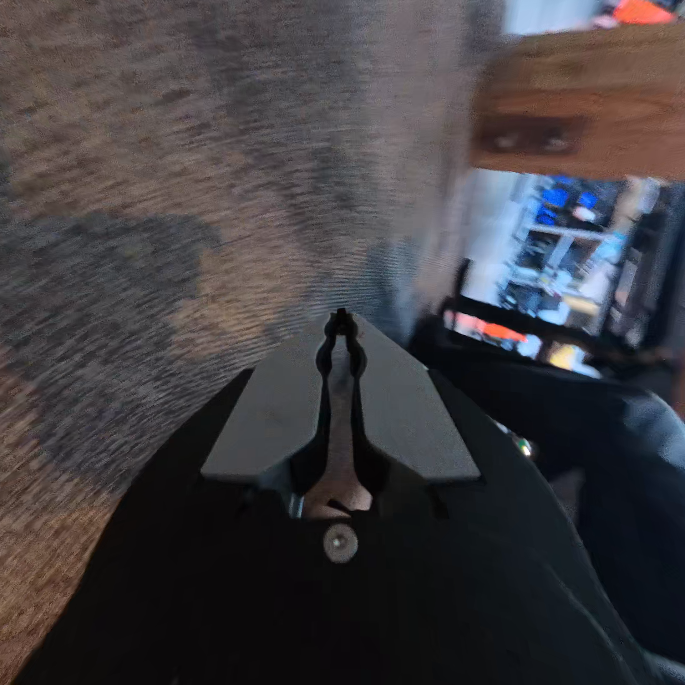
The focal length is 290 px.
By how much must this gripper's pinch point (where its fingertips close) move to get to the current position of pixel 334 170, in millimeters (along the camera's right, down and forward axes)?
(-8, -176, 166)

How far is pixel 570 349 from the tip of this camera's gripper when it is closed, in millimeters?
1663

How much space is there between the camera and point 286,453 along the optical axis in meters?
0.069

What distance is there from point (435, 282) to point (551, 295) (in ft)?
13.225

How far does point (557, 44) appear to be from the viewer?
0.571 m

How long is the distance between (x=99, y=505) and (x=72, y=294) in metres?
0.175

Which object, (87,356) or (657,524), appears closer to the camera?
(87,356)

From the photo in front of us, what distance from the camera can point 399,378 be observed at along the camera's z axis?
92 millimetres

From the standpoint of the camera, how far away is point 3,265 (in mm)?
143

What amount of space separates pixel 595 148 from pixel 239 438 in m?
0.856

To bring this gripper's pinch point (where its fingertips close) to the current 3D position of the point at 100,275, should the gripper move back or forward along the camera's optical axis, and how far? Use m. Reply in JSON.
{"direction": "forward", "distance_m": 0.025}

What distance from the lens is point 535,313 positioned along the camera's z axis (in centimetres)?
430.3

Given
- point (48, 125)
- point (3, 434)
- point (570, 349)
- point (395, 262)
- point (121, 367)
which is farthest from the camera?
point (570, 349)

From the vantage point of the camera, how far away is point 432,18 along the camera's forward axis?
363 mm

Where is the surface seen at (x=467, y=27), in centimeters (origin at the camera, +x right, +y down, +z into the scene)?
(19.5, -49.2, 44.9)

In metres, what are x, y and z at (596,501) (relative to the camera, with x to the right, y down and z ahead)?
(0.326, 0.205, 0.369)

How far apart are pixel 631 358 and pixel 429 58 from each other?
1185 millimetres

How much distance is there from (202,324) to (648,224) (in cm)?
221.0

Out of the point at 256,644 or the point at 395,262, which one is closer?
the point at 256,644

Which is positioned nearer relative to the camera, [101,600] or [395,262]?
[101,600]

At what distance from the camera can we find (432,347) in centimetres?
76.5

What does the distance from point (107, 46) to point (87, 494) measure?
287 millimetres

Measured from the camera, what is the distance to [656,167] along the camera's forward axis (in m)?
0.567

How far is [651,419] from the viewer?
400 millimetres

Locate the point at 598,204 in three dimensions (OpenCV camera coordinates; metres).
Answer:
(2.723, -1.461, 3.053)

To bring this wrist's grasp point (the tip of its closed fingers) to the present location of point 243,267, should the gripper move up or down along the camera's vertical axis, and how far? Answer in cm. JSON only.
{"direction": "up", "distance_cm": 5.5}

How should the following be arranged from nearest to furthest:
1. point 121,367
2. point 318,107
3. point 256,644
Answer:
point 256,644 → point 121,367 → point 318,107
